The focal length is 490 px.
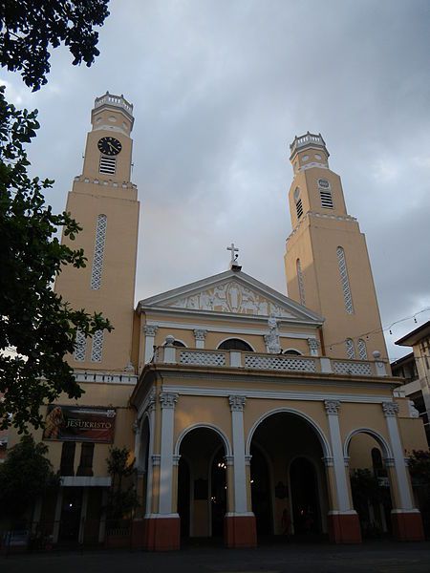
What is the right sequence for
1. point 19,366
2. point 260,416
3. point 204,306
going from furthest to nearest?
point 204,306 > point 260,416 > point 19,366

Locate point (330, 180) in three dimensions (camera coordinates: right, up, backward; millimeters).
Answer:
(6819, 6310, -29188)

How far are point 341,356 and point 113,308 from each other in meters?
10.9

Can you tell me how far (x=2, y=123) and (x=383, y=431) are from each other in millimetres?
14015

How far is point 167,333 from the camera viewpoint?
69.3ft

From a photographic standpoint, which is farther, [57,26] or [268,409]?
[268,409]

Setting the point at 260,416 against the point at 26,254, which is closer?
the point at 26,254

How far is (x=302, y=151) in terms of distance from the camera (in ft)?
100.0

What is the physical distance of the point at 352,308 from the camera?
25.1m

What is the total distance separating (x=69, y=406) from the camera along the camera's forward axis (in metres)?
18.7

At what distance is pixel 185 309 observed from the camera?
21.5 meters

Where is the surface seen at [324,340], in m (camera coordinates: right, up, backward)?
(5.25, -2.59, -23.66)

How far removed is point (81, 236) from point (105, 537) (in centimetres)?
1286

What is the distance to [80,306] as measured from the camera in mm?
21516

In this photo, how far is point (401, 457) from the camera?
15586 mm

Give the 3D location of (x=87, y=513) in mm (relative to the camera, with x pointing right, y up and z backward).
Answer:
(-4595, -8174, -17750)

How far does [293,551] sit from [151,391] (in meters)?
5.94

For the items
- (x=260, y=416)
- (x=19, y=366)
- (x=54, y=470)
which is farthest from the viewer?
(x=54, y=470)

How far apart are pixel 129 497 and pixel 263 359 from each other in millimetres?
6338

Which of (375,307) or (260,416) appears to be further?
(375,307)

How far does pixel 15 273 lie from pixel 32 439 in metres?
11.1

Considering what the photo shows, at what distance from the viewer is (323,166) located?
29875 mm

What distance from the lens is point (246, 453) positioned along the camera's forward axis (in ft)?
47.4
